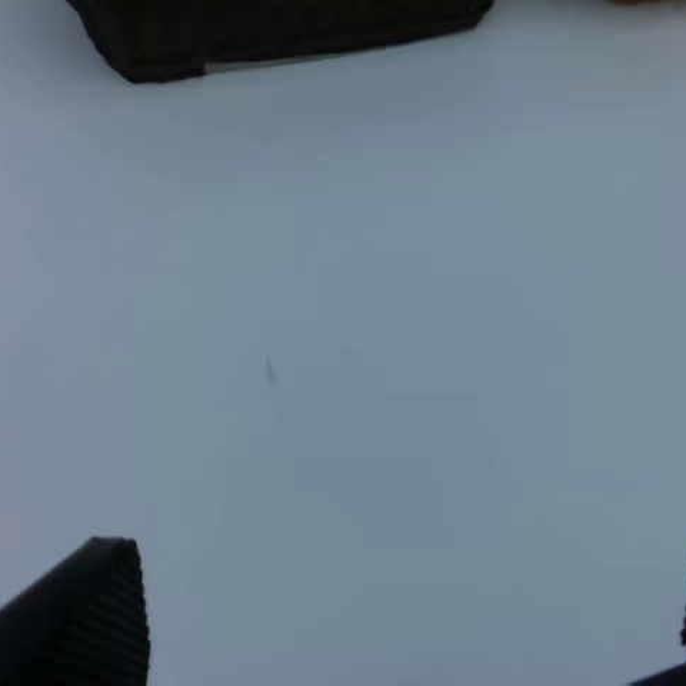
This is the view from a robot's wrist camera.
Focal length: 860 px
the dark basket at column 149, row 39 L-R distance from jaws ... Left: 12.9 cm.
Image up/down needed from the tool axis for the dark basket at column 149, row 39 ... Up.
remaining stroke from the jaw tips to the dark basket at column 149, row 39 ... 38.5 cm.
